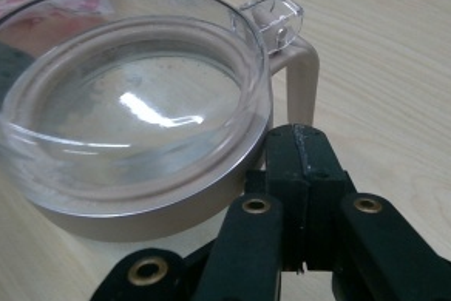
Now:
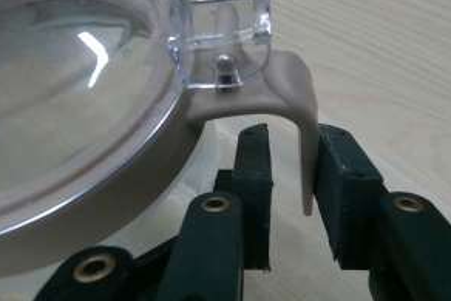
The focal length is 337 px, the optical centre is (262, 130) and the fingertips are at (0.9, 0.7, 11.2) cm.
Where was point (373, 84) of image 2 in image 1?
[361, 126]
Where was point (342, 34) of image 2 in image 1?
[335, 78]
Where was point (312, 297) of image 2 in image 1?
out of view
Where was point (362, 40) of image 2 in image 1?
[353, 85]
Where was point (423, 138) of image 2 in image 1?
[404, 178]
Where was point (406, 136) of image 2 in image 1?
[389, 176]
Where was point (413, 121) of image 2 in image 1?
[395, 161]
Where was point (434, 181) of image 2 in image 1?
[412, 218]
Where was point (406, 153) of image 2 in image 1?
[389, 191]
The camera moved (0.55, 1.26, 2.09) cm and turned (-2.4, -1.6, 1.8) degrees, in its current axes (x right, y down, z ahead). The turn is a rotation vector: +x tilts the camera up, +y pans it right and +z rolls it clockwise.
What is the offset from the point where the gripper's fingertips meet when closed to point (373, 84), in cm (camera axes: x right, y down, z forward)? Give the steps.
Match in image 1: (361, 126)
Lens distortion: small
Without the rotation = (361, 126) rotated by (2.4, 1.6, -1.8) degrees = (371, 108)
Parallax in y = 108 − 84 = 24 px
Pixels from centre = 108 − 130 = -22 px
Depth = (focal length × move down − pixels from centre × move ahead) / parallax = (337 × 1.26 − (-22) × 2.09) / 24 = (424.62 − (-45.98)) / 24 = 470.6 / 24 = 19.6 cm
Right of the camera = (x − centre x) × depth / focal length = (373 − 262) × 19.6 / 337 = 6.5 cm
Down from the camera = (y − centre y) × depth / focal length = (84 − 130) × 19.6 / 337 = -2.7 cm
Offset = (right, down, depth) − fingertips = (6.5, -2.7, 19.6) − (0.9, 0.7, 11.2) = (5.6, -3.4, 8.4) cm
Between the fingers? no
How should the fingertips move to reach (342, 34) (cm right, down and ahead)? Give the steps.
Match in image 1: (335, 78)
Lens distortion: small
Without the rotation = (335, 78) rotated by (2.4, 1.6, -1.8) degrees = (344, 61)
Parallax in y = 61 − 34 = 27 px
Pixels from centre = 61 − 130 = -69 px
Depth = (focal length × move down − pixels from centre × move ahead) / parallax = (337 × 1.26 − (-69) × 2.09) / 27 = (424.62 − (-144.21)) / 27 = 568.83 / 27 = 21.1 cm
Right of the camera = (x − centre x) × depth / focal length = (342 − 262) × 21.1 / 337 = 5.0 cm
Down from the camera = (y − centre y) × depth / focal length = (34 − 130) × 21.1 / 337 = -6.0 cm
Offset = (right, down, depth) − fingertips = (5.0, -6.0, 21.1) − (0.9, 0.7, 11.2) = (4.1, -6.7, 9.9) cm
Between the fingers? no
